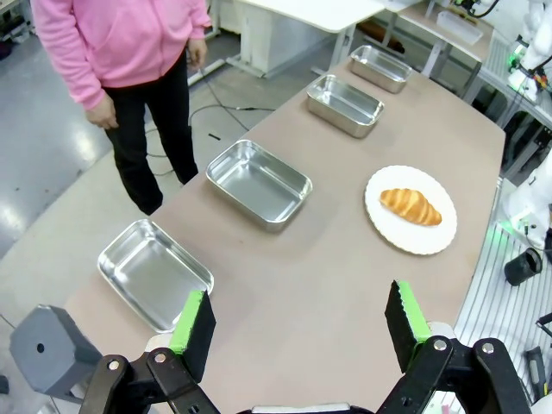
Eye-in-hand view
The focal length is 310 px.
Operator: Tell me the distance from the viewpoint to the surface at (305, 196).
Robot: 582mm.
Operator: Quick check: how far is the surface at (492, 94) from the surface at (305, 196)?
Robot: 2710mm.
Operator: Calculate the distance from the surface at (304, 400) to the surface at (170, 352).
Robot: 434mm.
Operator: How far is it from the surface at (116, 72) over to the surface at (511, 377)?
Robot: 951mm.
